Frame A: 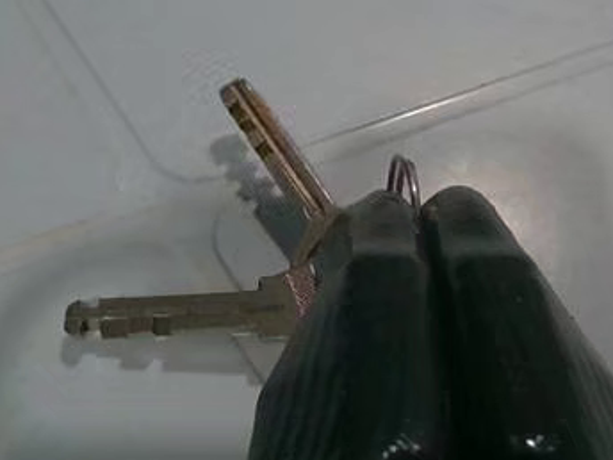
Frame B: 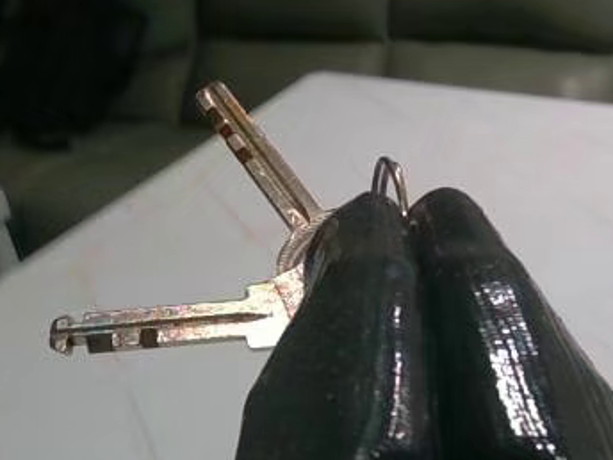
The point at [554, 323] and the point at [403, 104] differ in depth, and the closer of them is the point at [554, 323].
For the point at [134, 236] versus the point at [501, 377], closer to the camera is the point at [501, 377].
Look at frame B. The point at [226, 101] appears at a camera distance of 137 mm.
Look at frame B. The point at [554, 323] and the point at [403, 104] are 742 mm apart.
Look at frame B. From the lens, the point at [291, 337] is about 69 mm away.
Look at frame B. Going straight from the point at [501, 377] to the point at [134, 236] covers 449 mm.
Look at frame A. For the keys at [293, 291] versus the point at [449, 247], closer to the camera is the point at [449, 247].
